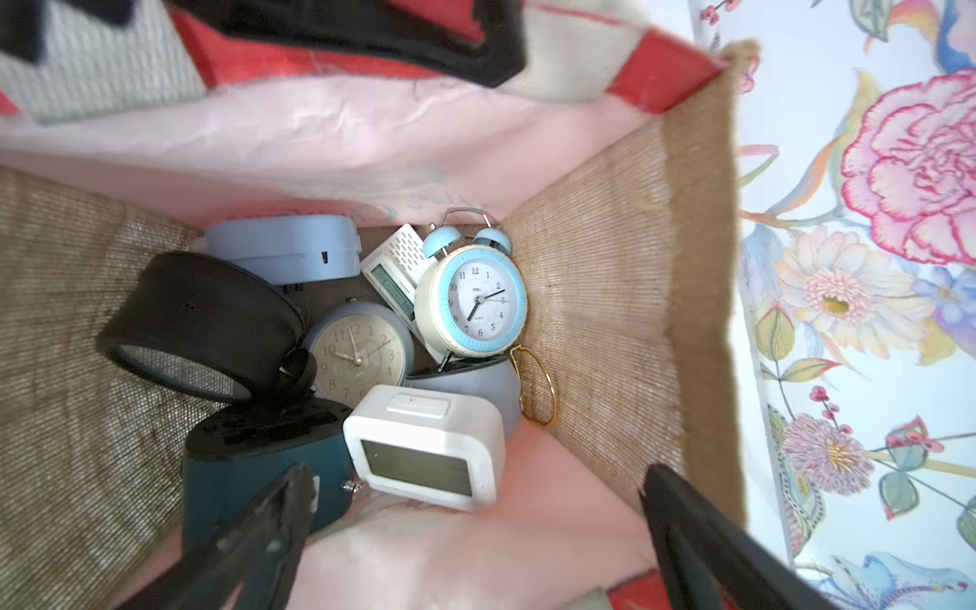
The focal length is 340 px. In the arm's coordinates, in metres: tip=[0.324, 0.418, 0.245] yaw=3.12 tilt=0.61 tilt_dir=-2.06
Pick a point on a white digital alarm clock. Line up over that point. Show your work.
White digital alarm clock: pixel (427, 448)
Spot straight below the gripper: (430, 411)
Gap right in the image: about -0.003 m
Gap up in the image: about -0.014 m
Image right, in the arm's axes = (cos(yaw), sin(yaw)) = (cos(3.12), sin(3.12)) = (-1.000, 0.022)
Image up, in the arm's axes = (-sin(yaw), cos(yaw)) = (-0.022, -1.000)
Move = gap right * image right + gap up * image up = -0.003 * (-1.000, 0.022) + (-0.014) * (-0.022, -1.000) = (0.003, 0.014) m
New position = tip + move = (0.324, 0.418) + (0.003, 0.014) = (0.327, 0.432) m
Length of the move = sqrt(0.003^2 + 0.014^2) = 0.014 m
Already lined up (within 0.02 m)? 0.014 < 0.02, so yes
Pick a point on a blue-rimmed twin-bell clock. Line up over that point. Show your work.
Blue-rimmed twin-bell clock: pixel (472, 300)
Spot straight below the gripper: (430, 411)
Gap right in the image: about 0.045 m
Gap up in the image: about 0.057 m
Image right, in the arm's axes = (cos(yaw), sin(yaw)) = (cos(3.12), sin(3.12)) = (-1.000, 0.022)
Image up, in the arm's axes = (-sin(yaw), cos(yaw)) = (-0.022, -1.000)
Move = gap right * image right + gap up * image up = 0.045 * (-1.000, 0.022) + 0.057 * (-0.022, -1.000) = (-0.046, -0.056) m
New position = tip + move = (0.324, 0.418) + (-0.046, -0.056) = (0.278, 0.362) m
Length of the move = sqrt((-0.046)^2 + (-0.056)^2) = 0.072 m
Already lined up (within 0.02 m)? 0.072 >= 0.02, so no
